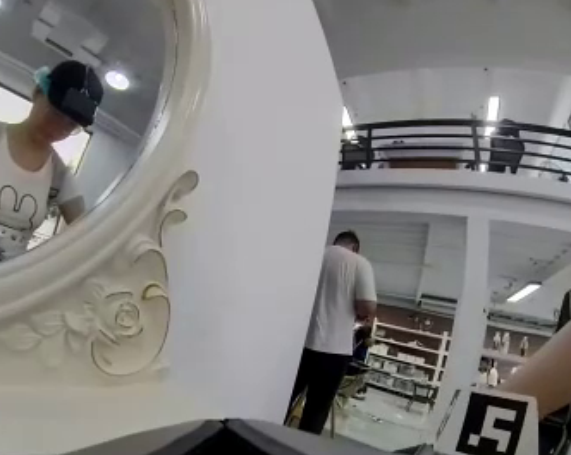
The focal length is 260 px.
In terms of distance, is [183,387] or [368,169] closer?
[183,387]

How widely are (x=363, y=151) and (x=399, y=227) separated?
1069 millimetres

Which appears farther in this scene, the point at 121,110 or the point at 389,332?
the point at 389,332

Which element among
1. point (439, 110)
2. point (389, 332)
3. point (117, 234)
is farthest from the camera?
point (389, 332)

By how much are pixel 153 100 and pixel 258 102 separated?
0.254 meters

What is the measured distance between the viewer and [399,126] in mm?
3431

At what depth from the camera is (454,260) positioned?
10.957 feet

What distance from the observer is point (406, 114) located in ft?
13.377

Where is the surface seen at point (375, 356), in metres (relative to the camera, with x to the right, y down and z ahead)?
(2.058, 2.668, 5.181)

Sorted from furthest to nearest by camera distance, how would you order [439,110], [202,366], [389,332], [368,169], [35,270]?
1. [389,332]
2. [439,110]
3. [368,169]
4. [202,366]
5. [35,270]

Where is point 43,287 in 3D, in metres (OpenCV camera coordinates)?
(-0.235, 0.048, 0.181)

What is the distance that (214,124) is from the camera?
0.424m

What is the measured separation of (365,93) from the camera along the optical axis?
14.536 ft

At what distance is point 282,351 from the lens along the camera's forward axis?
714 millimetres

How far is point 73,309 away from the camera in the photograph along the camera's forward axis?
21.3 cm

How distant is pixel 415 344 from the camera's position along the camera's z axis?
4.933 m

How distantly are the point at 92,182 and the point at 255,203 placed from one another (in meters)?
0.326

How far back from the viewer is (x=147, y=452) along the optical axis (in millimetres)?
53

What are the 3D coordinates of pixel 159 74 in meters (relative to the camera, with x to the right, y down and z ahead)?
(-0.184, -0.253, 0.368)

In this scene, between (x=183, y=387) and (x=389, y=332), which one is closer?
(x=183, y=387)

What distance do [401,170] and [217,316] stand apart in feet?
9.864

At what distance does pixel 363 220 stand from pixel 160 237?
10.616 ft

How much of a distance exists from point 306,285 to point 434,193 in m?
2.494
